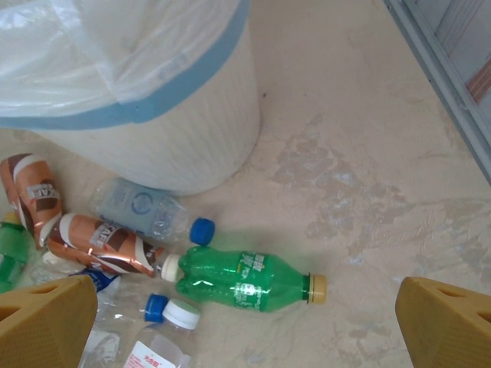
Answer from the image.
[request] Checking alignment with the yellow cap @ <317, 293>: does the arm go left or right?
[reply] Right.
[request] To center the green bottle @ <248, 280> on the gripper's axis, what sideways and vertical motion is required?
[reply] 0.1 in to the right, 6.1 in down.
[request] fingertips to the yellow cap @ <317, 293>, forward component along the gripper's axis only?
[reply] Roughly 6.1 in.
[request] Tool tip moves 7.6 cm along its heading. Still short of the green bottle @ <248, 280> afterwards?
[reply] Yes.
